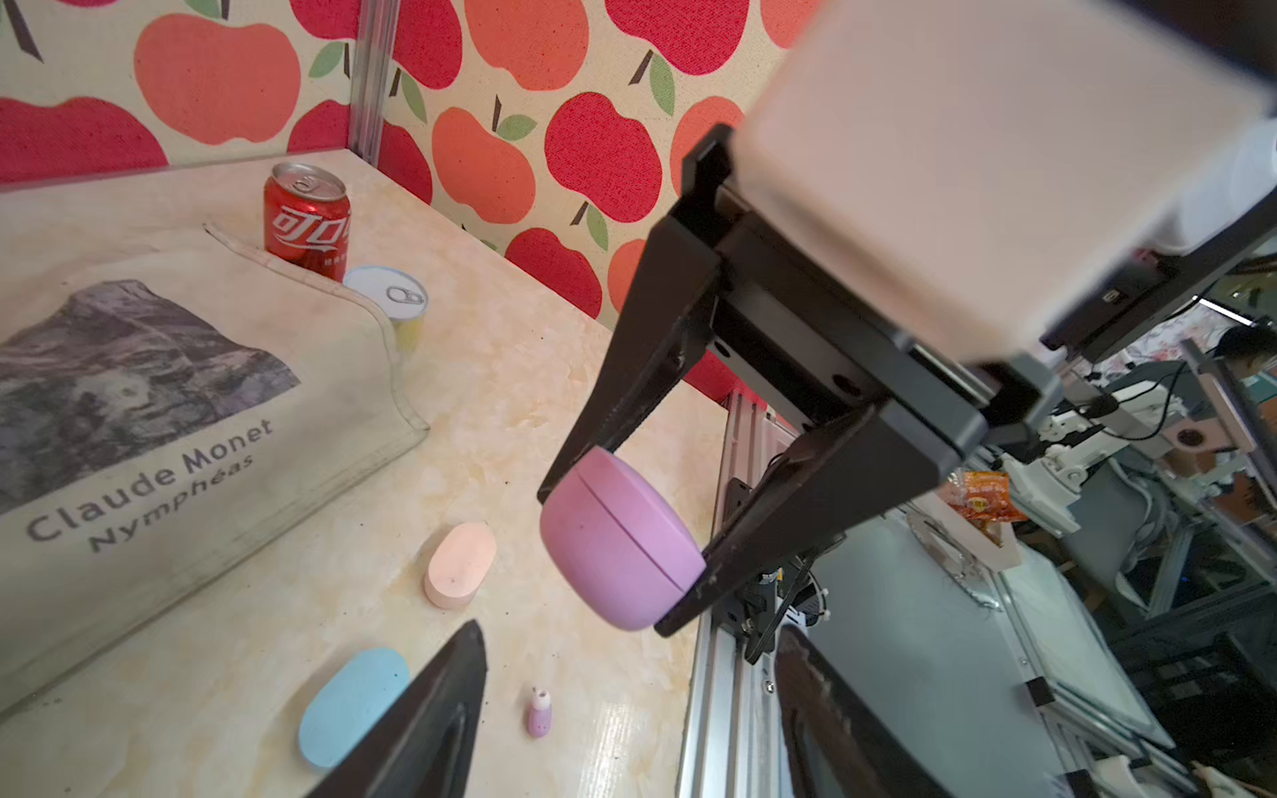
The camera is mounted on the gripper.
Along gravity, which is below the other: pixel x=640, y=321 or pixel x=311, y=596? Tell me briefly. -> It's pixel x=311, y=596.
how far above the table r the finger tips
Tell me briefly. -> The tips are 26.7 centimetres up.
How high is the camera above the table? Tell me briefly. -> It's 35.5 centimetres up.
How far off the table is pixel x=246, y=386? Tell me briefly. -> It's 7.5 centimetres up.
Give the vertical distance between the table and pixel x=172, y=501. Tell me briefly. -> It's 5.6 centimetres up.
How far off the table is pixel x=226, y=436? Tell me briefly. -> Its height is 7.1 centimetres.
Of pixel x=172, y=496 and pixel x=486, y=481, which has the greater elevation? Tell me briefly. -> It's pixel x=172, y=496.
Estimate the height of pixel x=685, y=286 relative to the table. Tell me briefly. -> It's 31.3 centimetres up.
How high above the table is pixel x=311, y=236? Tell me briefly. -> It's 8.3 centimetres up.
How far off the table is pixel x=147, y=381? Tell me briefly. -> Its height is 8.2 centimetres.
